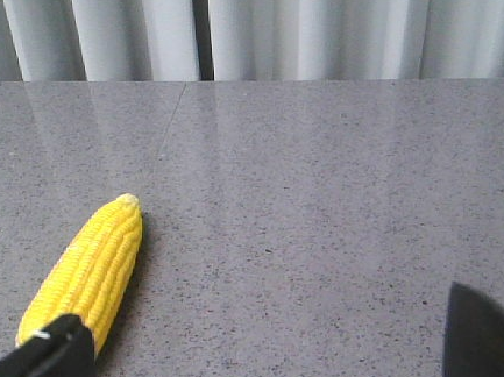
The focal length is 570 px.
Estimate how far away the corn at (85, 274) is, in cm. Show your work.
Physical span ≈ 4.7 cm
Edge pixels: (57, 263), (124, 290)
Span in the image = √((124 − 57)² + (290 − 263)²) = 72 px
Distance from the camera = focal length × physical span ÷ span in the image = 570 × 4.7 ÷ 72 = 37.2 cm
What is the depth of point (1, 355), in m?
0.374
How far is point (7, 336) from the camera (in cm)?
38.7
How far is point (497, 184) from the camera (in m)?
0.535
